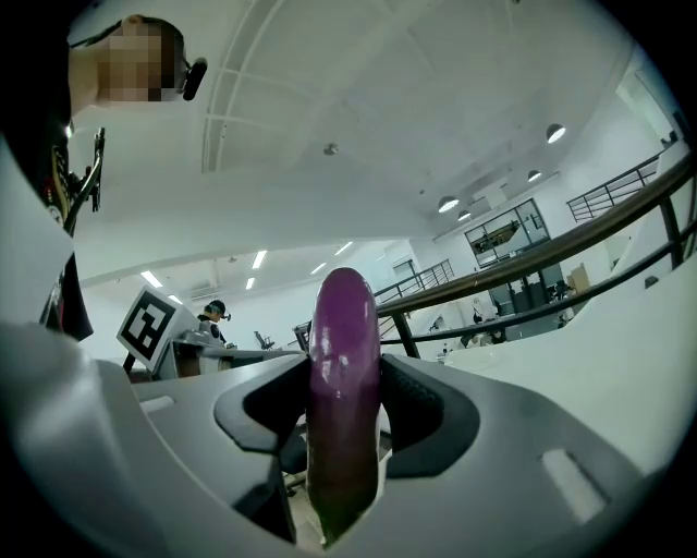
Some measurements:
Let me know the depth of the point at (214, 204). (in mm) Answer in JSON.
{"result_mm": 1715}
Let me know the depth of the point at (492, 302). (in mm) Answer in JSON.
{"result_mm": 5516}
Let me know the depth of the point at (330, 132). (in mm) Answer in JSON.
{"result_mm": 1952}
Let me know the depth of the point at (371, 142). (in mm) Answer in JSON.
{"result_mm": 2310}
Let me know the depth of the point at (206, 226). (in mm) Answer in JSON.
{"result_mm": 1630}
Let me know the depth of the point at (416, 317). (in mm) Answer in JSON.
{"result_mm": 3539}
